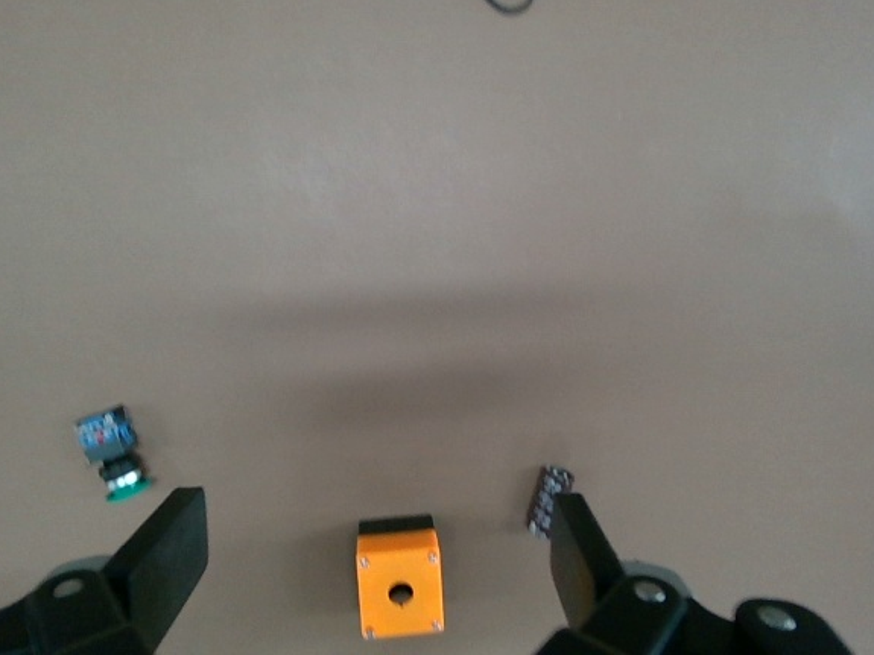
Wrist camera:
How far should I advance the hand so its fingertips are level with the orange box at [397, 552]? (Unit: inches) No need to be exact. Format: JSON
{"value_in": 12}

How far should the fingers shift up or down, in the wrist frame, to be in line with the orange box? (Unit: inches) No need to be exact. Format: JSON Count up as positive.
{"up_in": -8}

